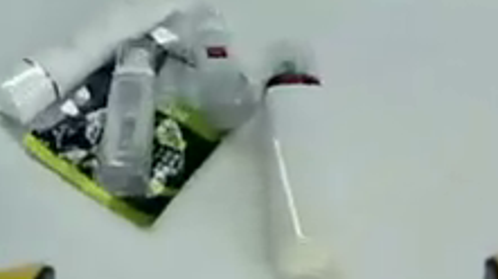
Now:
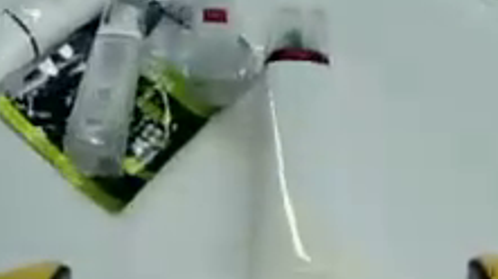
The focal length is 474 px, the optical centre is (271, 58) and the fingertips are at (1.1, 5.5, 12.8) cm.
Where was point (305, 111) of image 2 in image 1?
[303, 127]
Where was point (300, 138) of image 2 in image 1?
[300, 150]
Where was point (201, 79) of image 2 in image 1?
[209, 108]
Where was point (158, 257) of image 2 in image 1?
[186, 263]
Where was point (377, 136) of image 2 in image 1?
[369, 145]
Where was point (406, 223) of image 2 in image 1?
[404, 217]
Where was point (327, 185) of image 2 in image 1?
[329, 188]
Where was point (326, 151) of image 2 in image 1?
[326, 157]
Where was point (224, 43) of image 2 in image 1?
[226, 76]
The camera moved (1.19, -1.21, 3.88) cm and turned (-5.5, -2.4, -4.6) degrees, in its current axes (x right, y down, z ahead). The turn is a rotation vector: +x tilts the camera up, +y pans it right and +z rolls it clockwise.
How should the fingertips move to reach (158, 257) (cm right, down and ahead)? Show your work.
Same point in image 1: (186, 263)
Lens distortion: significant, but it mostly cancels in the depth
Corrected for the turn = (186, 263) rotated by (5.5, 2.4, 4.6) degrees = (195, 204)
Shift in y = 204 - 257 = -53 px
Pixels from centre = 204 - 58 = 146 px
Depth = (focal length × move down - pixels from centre × move ahead) / shift = (474 × (-1.21) - 146 × 3.88) / (-53) = (-573.54 - 566.48) / (-53) = -1140.02 / (-53) = 21.5 cm
Right of the camera ≈ -5.6 cm
Down from the camera ≈ 9.9 cm
From the fingertips = (right, down, depth) - fingertips = (-5.6, 9.9, 21.5) - (1.1, 5.5, 12.8) = (-6.7, 4.4, 8.7) cm
Between the fingers? no
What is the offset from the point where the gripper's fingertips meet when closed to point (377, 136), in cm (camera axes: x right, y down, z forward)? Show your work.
Same point in image 1: (369, 145)
Lens distortion: small
Corrected for the turn = (369, 145) rotated by (5.5, 2.4, 4.6) degrees = (383, 108)
Shift in y = 108 - 136 = -28 px
Pixels from centre = 108 - 58 = 50 px
Depth = (focal length × move down - pixels from centre × move ahead) / shift = (474 × (-1.21) - 50 × 3.88) / (-28) = (-573.54 - 194) / (-28) = -767.54 / (-28) = 27.4 cm
Right of the camera ≈ 6.3 cm
Down from the camera ≈ 4.7 cm
From the fingertips = (right, down, depth) - fingertips = (6.3, 4.7, 27.4) - (1.1, 5.5, 12.8) = (5.2, -0.8, 14.6) cm
Between the fingers? no
